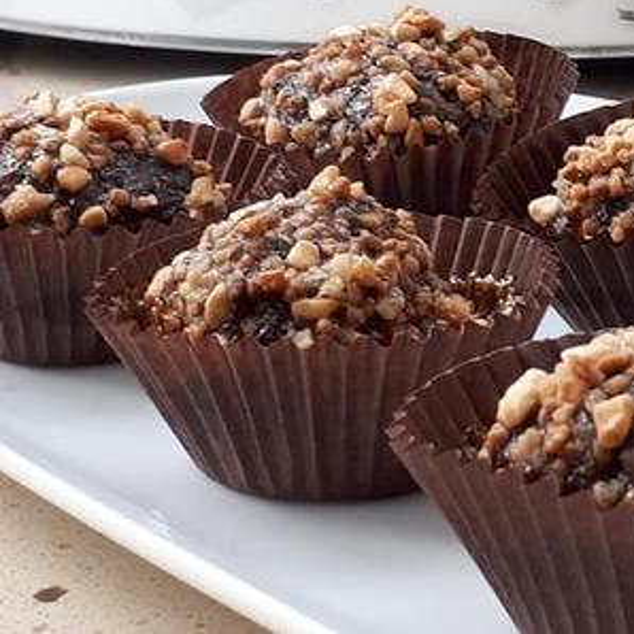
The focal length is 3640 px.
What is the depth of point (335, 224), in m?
0.544
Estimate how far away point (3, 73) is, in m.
0.721
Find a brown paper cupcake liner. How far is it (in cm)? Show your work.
Position in the image: (320, 381)
Opposite edges: (162, 415), (541, 313)
Size in pixels = sqrt((541 - 162)**2 + (415 - 313)**2) = 392 px
Physical size ~ 5.7 cm
Depth = focal length * physical size / size in pixels = 3640 * 5.7 / 392 = 52.9 cm
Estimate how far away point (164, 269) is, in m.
0.547
